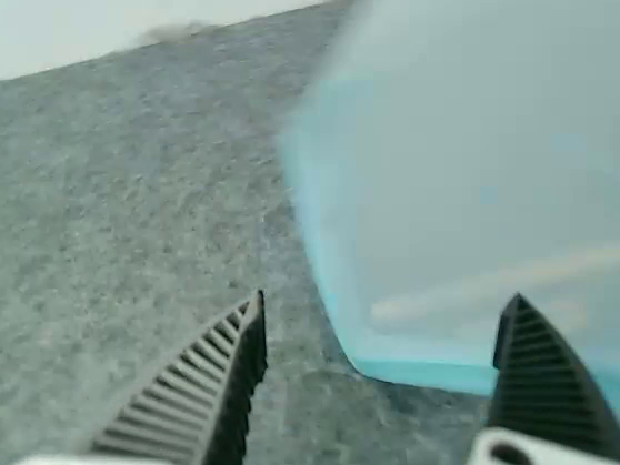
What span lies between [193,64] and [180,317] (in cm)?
21.2

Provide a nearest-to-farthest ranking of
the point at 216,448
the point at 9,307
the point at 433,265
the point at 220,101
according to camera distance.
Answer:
the point at 216,448
the point at 433,265
the point at 9,307
the point at 220,101

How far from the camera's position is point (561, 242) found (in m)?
0.19

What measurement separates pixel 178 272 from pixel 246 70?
17.4 cm

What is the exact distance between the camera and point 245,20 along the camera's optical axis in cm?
41.5

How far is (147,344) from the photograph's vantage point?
23.6cm

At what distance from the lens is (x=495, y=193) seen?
20.7cm

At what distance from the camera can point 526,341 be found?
0.08 metres

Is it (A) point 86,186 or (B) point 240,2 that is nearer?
(A) point 86,186

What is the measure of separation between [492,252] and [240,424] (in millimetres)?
133

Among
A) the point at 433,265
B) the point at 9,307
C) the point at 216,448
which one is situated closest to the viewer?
the point at 216,448

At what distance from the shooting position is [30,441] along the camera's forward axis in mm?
215

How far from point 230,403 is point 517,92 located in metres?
0.22

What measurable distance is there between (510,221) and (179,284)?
15.8cm

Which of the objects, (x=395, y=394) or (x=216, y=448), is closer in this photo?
(x=216, y=448)

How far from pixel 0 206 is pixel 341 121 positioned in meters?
0.21

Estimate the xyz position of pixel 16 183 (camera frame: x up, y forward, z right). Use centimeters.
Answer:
(3.0, 31.5, -18.2)

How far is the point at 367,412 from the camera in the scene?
0.675 feet

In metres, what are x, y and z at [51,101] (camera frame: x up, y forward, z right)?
(0.095, 0.365, -0.186)

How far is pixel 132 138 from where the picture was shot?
32.8cm

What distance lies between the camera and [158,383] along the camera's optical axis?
0.08 metres

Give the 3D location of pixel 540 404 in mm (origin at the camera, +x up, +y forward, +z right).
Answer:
(-24, 70, 32)

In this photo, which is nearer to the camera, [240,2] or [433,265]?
[433,265]
